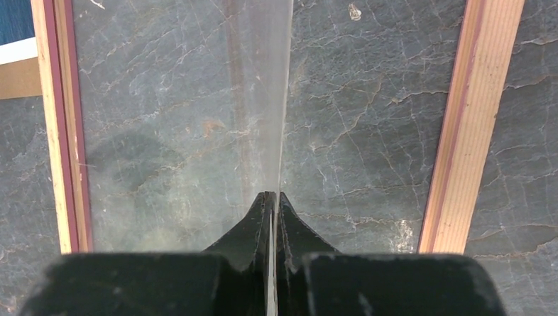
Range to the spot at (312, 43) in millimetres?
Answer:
Approximately 195 millimeters.
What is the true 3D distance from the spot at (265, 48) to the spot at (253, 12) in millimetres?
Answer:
Approximately 25 millimeters.
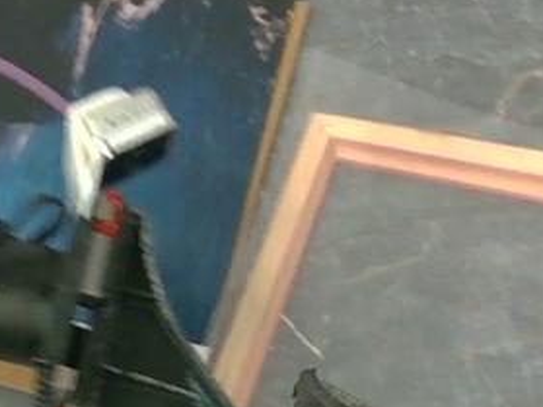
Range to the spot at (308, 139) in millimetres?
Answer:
Approximately 537 millimeters.
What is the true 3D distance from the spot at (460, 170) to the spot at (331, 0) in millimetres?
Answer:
Approximately 158 millimeters.
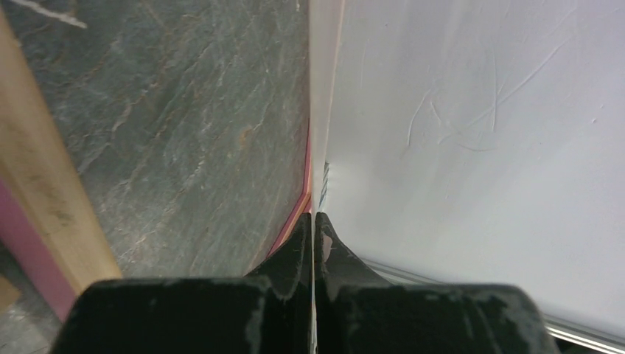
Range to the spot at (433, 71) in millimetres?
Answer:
Approximately 453 millimeters.
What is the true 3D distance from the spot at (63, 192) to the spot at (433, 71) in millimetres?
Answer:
Approximately 463 millimeters.
